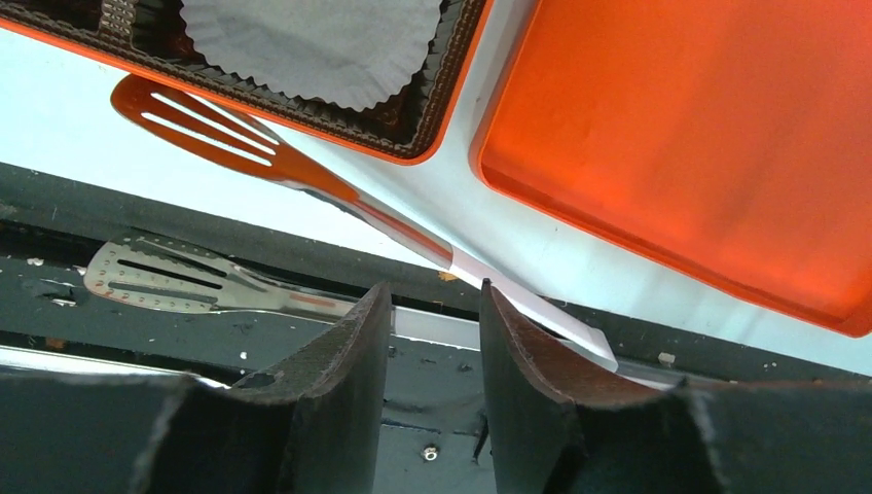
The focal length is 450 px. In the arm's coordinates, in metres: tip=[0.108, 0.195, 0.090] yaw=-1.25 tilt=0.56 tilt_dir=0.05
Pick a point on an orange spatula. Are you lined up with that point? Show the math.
Orange spatula: pixel (206, 129)
Where the gripper would land: (408, 225)
Error right in the picture ≈ -0.084 m
Error up in the picture ≈ 0.049 m
Picture right, in the arm's axes = (cos(yaw), sin(yaw)) = (cos(-1.25), sin(-1.25)) = (0.315, -0.949)
Picture up, in the arm's axes = (-sin(yaw), cos(yaw)) = (0.949, 0.315)
Move = error right × picture right + error up × picture up = -0.084 × (0.315, -0.949) + 0.049 × (0.949, 0.315) = (0.020, 0.095) m
New position = tip + move = (0.108, 0.195) + (0.020, 0.095) = (0.128, 0.290) m
Length of the move = √(0.020² + 0.095²) = 0.097 m
Lined up (within 0.02 m)? 0.097 ≥ 0.02, so no
